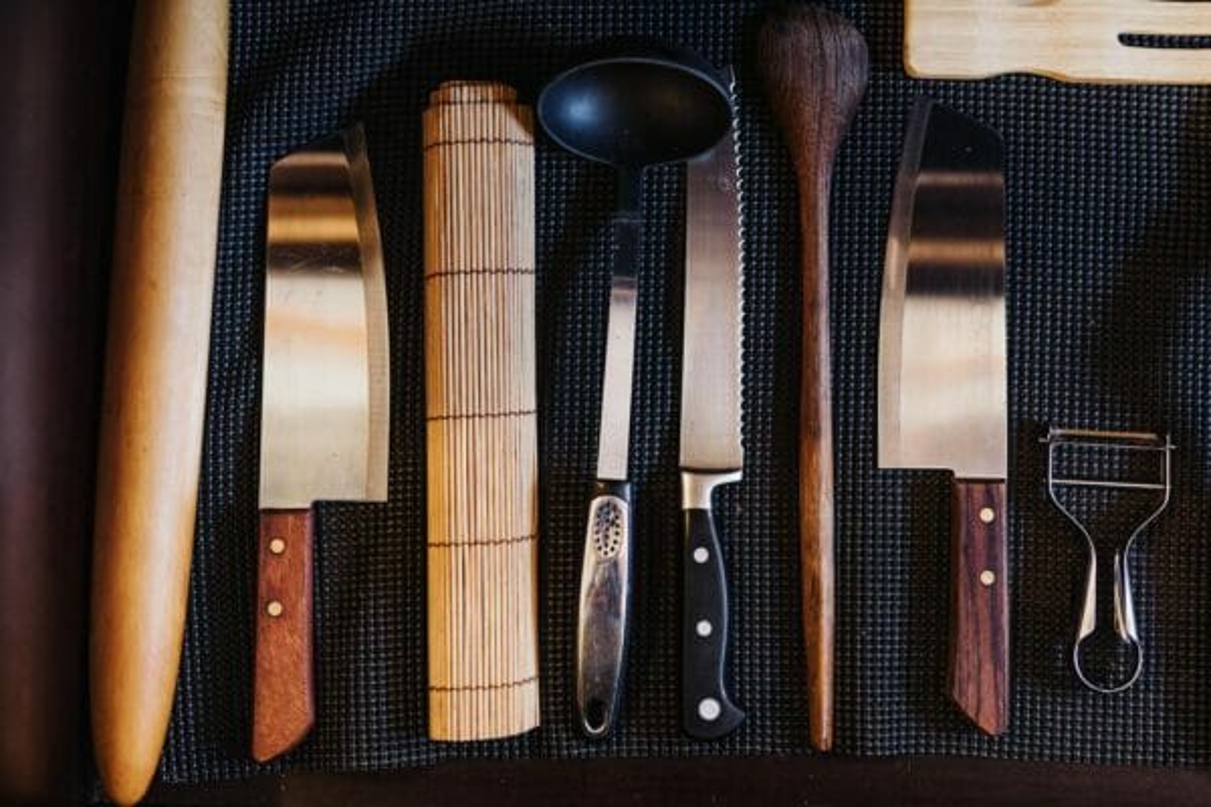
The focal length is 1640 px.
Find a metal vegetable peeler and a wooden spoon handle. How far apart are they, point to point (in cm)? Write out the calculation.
Metal vegetable peeler: pixel (1123, 551), depth ~ 73.5 cm
Wooden spoon handle: pixel (816, 469), depth ~ 73.1 cm
Difference across the image ~ 14.3 cm
Depth difference = 73.5 - 73.1 = 0.4 cm
Distance = sqrt(difference across the image**2 + depth difference**2) = sqrt(14.3**2 + 0.4**2) = 14.3 cm
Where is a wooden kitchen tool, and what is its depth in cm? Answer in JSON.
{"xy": [479, 410], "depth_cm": 72.6}
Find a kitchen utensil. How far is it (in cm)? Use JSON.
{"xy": [624, 136], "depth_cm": 74.3}
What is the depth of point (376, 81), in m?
0.763
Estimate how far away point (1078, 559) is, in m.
0.742
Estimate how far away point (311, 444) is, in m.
0.737
